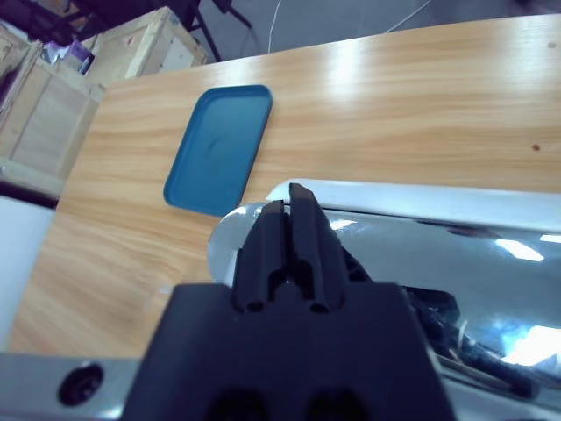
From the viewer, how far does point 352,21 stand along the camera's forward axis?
1.353 metres

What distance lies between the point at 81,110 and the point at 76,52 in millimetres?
1479

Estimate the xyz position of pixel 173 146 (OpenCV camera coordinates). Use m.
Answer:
(-0.212, -0.140, 0.482)

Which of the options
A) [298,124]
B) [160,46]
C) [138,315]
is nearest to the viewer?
[298,124]

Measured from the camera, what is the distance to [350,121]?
352 mm

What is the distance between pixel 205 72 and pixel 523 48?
0.489 meters

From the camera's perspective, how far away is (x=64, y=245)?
539 millimetres

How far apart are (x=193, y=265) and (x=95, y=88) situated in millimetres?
1260

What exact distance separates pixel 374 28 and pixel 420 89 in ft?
4.205

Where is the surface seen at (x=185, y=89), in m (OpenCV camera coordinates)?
(-0.201, -0.261, 0.511)

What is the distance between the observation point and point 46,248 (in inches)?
22.22

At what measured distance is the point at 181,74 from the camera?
1.737 ft

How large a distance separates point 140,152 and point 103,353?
14.37 inches

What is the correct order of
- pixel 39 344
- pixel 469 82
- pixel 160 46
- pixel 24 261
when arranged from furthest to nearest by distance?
pixel 160 46
pixel 24 261
pixel 39 344
pixel 469 82

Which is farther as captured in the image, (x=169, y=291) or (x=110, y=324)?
(x=110, y=324)

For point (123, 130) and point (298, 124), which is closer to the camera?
point (298, 124)

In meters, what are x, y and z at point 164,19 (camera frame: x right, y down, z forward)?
(-0.718, -1.183, 1.493)

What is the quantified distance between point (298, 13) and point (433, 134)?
1666mm

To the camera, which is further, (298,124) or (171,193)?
(171,193)

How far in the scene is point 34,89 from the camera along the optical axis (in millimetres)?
964

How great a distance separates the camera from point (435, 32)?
335 mm

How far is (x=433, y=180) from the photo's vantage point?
11.51 inches

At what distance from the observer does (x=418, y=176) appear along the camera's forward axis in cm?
30.0
